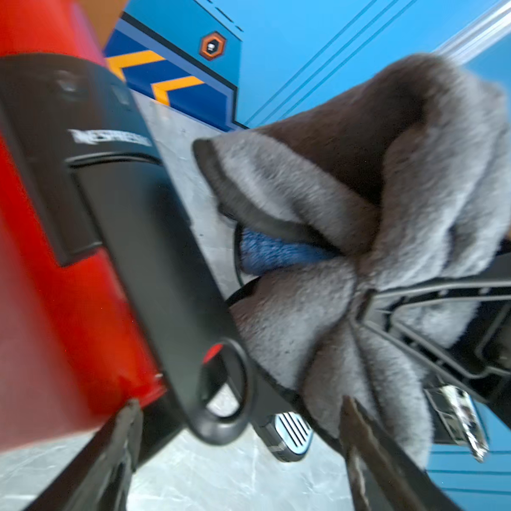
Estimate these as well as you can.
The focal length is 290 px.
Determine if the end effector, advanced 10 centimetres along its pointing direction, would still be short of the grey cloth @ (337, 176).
No.
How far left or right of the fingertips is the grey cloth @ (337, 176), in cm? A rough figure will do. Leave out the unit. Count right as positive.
+4
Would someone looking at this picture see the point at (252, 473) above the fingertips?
No.
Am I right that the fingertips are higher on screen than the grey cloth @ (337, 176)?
No.
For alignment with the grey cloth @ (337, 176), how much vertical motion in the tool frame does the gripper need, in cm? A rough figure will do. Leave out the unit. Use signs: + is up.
+6
